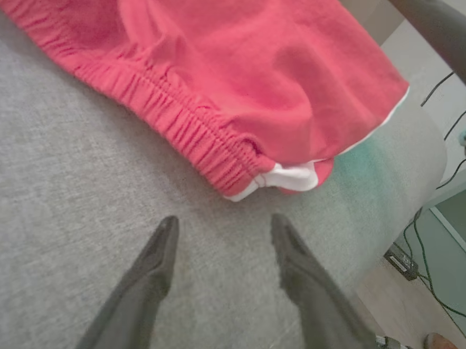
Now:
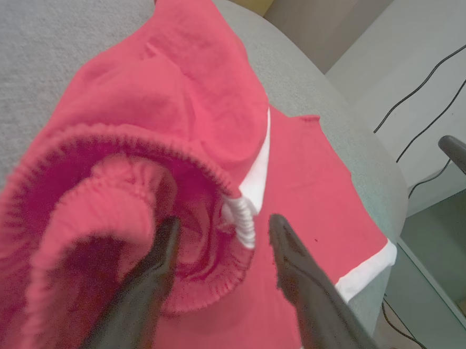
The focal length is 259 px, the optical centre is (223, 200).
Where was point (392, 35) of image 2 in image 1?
hidden
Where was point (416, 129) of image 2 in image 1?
[465, 111]
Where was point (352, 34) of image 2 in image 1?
[394, 17]
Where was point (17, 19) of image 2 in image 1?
out of view
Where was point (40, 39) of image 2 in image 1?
out of view
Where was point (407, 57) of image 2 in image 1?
hidden
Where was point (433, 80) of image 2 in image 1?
out of view
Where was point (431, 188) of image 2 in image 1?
out of view
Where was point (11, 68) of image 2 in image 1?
out of view
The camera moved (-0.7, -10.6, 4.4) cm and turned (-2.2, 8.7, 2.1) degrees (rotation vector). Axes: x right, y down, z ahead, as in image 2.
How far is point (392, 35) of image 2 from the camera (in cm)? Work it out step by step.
Match in image 1: hidden, so can't triangulate
Estimated depth ≈ 79.6 cm
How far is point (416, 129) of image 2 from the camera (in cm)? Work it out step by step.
Match in image 1: (465, 111)
Lens distortion: too large to triangulate
Estimated depth ≈ 81.8 cm
